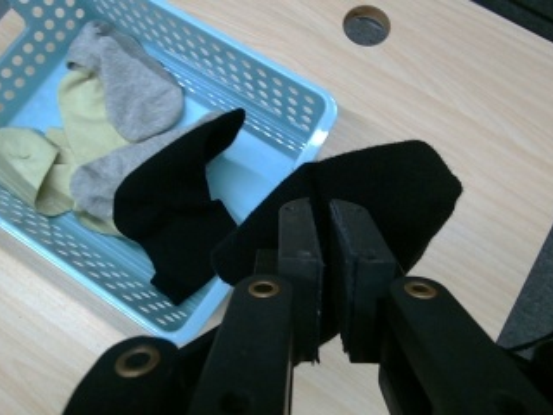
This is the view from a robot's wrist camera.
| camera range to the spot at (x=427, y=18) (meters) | 0.388 |
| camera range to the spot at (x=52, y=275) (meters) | 0.344 |
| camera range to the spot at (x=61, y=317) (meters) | 0.336 |
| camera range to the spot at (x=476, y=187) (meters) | 0.348 |
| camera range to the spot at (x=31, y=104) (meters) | 0.379 |
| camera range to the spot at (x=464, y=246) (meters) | 0.337 |
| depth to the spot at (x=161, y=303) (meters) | 0.303 |
